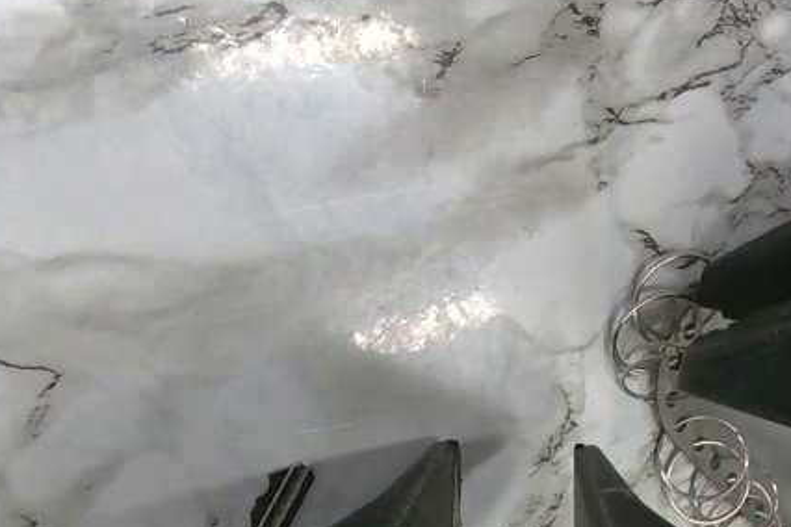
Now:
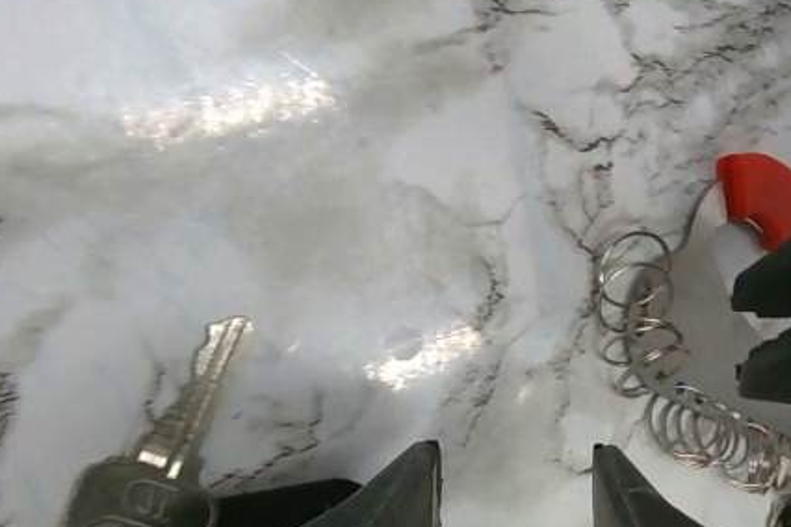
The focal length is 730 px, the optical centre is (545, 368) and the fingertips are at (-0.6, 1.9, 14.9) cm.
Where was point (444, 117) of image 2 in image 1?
[540, 240]
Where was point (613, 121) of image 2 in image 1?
[716, 235]
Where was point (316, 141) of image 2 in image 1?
[401, 273]
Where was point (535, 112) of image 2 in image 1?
[636, 229]
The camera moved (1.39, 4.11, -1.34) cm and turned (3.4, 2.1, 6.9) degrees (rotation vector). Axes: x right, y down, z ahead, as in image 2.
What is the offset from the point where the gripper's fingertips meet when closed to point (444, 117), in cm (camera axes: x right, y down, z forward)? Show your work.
Match in image 1: (540, 240)
Lens distortion: small
With the camera's turn undone = (540, 240) rotated by (-3.4, -2.1, -6.9) degrees = (501, 287)
Disparity in y = 287 - 117 = 170 px
Pixels from centre = 287 - 368 = -81 px
Depth = (focal length * move down - pixels from centre * move ahead) / disparity = (730 * 4.11 - (-81) * (-1.34)) / 170 = (3000.3 - 108.54) / 170 = 2891.76 / 170 = 17.0 cm
Right of the camera = (x - centre x) * depth / focal length = (444 - 545) * 17.0 / 730 = -2.4 cm
Down from the camera = (y - centre y) * depth / focal length = (117 - 368) * 17.0 / 730 = -5.8 cm
From the fingertips = (right, down, depth) - fingertips = (-2.4, -5.8, 17.0) - (-0.6, 1.9, 14.9) = (-1.8, -7.7, 2.1) cm
If I closed now, would that point be between the fingertips? no
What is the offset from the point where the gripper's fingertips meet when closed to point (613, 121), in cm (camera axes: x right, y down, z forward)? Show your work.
Match in image 1: (716, 235)
Lens distortion: small
With the camera's turn undone = (716, 235) rotated by (-3.4, -2.1, -6.9) degrees = (672, 262)
Disparity in y = 262 - 121 = 141 px
Pixels from centre = 262 - 368 = -106 px
Depth = (focal length * move down - pixels from centre * move ahead) / disparity = (730 * 4.11 - (-106) * (-1.34)) / 141 = (3000.3 - 142.04) / 141 = 2858.26 / 141 = 20.3 cm
Right of the camera = (x - centre x) * depth / focal length = (613 - 545) * 20.3 / 730 = 1.9 cm
Down from the camera = (y - centre y) * depth / focal length = (121 - 368) * 20.3 / 730 = -6.9 cm
From the fingertips = (right, down, depth) - fingertips = (1.9, -6.9, 20.3) - (-0.6, 1.9, 14.9) = (2.5, -8.8, 5.4) cm
If I closed now, would that point be between the fingertips? no
